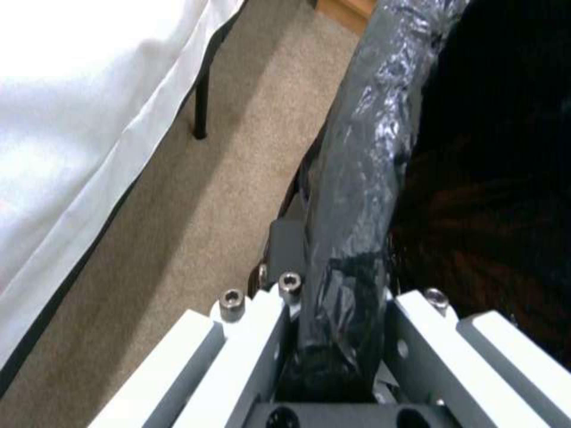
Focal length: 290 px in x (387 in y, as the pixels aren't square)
Question: Work out whether point 18,333 or point 154,262 is the more distant one.
Answer: point 154,262

Question: Which is farther from the spot the photo was taken from, point 24,138 or point 191,56?
Answer: point 191,56

Question: So how far away from us is point 221,283 in this picture?
Answer: approx. 0.529 m

